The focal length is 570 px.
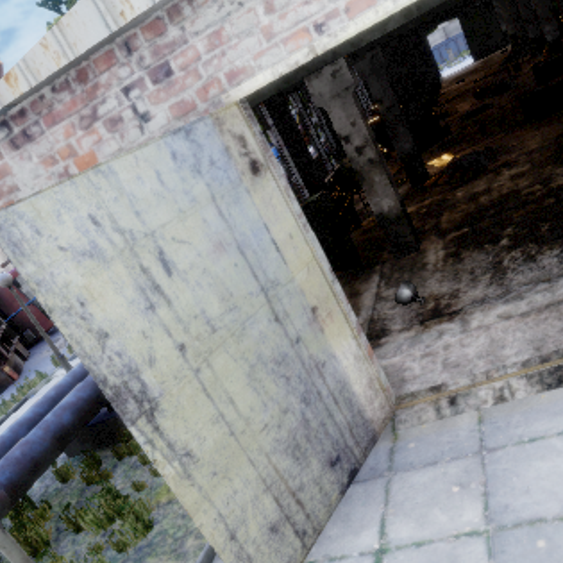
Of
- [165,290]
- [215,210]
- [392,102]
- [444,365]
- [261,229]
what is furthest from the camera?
[392,102]

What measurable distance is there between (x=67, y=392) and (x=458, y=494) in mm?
7960

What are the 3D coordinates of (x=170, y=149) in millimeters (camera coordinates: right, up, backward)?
(-922, 1109, -4983)

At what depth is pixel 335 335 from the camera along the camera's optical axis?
6089 mm

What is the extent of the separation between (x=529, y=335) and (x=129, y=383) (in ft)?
15.8

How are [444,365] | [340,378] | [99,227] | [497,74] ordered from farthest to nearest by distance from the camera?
[497,74] > [444,365] > [340,378] > [99,227]

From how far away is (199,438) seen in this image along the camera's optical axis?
460 cm

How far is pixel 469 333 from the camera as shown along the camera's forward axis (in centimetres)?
749

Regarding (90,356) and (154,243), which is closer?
(90,356)

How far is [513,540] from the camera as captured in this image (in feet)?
14.3

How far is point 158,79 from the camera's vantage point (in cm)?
589

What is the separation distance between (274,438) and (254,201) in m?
2.26

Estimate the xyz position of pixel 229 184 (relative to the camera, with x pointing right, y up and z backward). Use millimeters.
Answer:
(-464, 883, -5402)

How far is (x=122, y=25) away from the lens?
5.52 m

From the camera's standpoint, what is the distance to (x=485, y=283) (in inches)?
340

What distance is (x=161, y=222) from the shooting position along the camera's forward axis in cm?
476

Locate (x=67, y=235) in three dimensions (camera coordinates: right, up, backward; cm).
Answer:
(-150, 32, -416)

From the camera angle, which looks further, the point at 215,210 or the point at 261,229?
the point at 261,229

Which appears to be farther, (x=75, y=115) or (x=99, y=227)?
(x=75, y=115)

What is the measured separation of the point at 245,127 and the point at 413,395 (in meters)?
3.64

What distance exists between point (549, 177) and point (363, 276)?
435 cm

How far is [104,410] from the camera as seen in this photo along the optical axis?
10.7 m

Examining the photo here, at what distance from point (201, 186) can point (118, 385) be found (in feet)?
6.26
